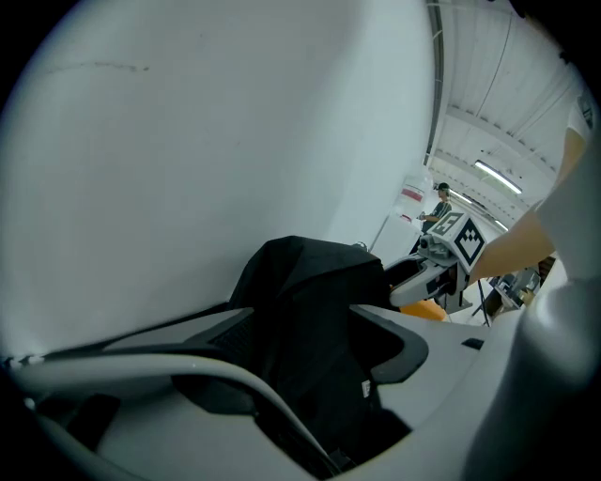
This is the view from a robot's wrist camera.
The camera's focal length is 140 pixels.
Who's farther from the camera here, the spot at 334,177 or the spot at 428,237?
A) the spot at 428,237 B) the spot at 334,177
B
Please compute the straight-line distance between the spot at 289,196 and the spot at 260,187.
A) 108 millimeters B) 57 millimeters
B
What's the range from the camera to the spot at 270,219?
A) 986 millimeters B) 460 millimeters C) 100 millimeters D) 215 millimeters
D
